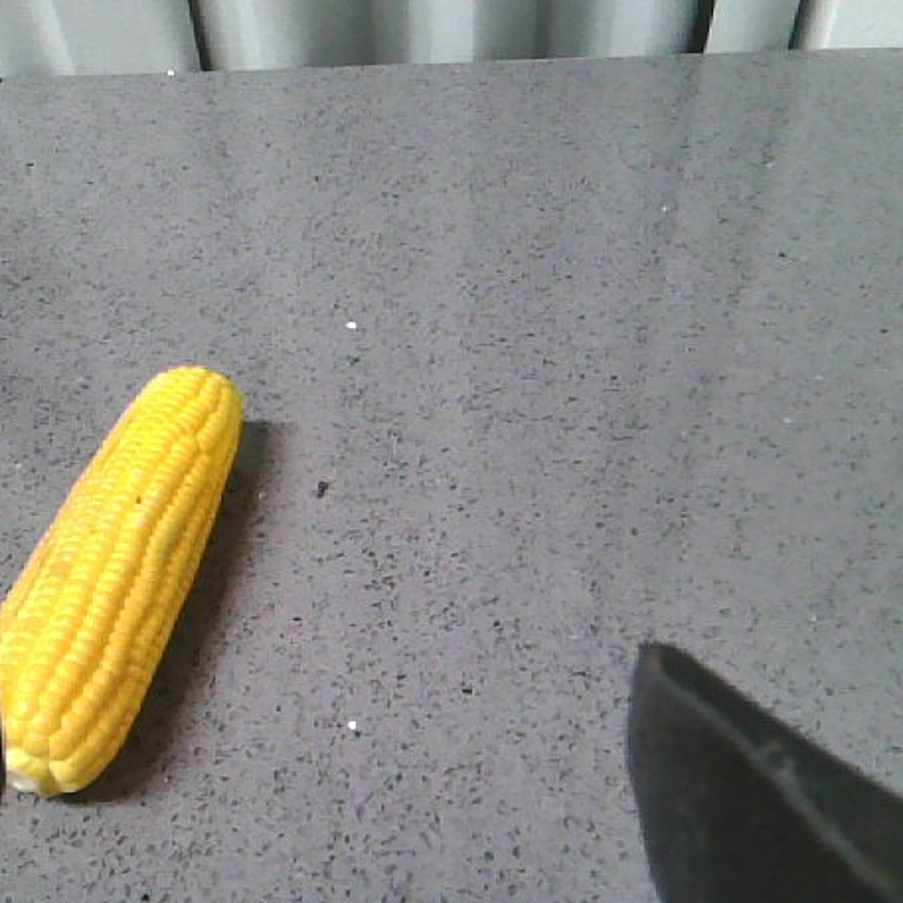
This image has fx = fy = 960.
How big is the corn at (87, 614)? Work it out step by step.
True size ≈ 15.4 cm
Opposite edges: (10, 781), (203, 367)
Apparent size = √((203 - 10)² + (781 - 367)²) = 457 px
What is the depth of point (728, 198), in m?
0.46
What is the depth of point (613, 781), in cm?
27.4
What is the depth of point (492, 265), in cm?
44.4
